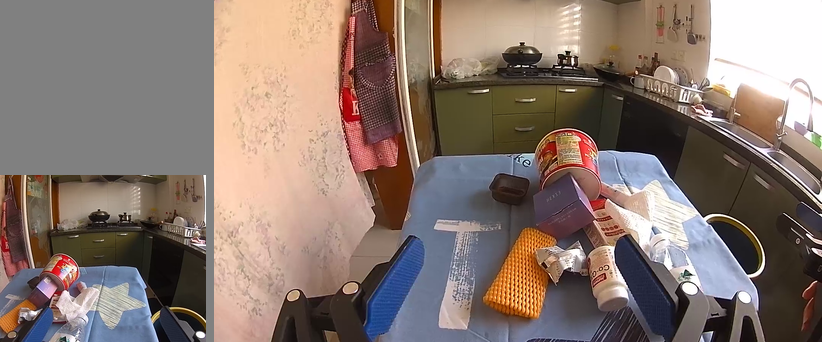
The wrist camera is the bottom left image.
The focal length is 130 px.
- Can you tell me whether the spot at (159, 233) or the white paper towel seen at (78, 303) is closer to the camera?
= white paper towel seen at (78, 303)
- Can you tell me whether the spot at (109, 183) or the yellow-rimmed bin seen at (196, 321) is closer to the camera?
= yellow-rimmed bin seen at (196, 321)
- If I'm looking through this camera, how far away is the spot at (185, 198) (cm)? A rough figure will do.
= 138
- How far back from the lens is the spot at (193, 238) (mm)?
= 984
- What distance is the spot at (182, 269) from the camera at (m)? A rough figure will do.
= 0.89
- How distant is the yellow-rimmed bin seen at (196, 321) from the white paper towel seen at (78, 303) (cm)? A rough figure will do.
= 42
